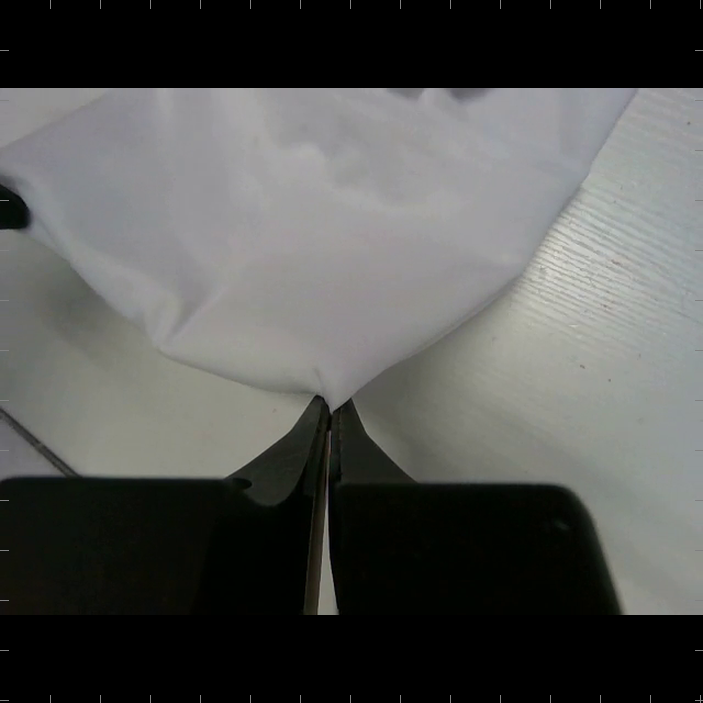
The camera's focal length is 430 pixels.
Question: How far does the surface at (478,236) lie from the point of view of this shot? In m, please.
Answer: 0.211

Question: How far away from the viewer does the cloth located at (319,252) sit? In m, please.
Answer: 0.219

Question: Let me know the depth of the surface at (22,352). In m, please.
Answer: 0.333

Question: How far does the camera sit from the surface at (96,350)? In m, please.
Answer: 0.310

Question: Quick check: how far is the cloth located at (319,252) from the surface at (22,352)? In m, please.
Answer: 0.272

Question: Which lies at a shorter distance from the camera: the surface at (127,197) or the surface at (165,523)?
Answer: surface at (165,523)

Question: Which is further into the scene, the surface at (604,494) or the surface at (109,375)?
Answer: surface at (109,375)

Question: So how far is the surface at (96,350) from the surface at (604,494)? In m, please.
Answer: 0.334

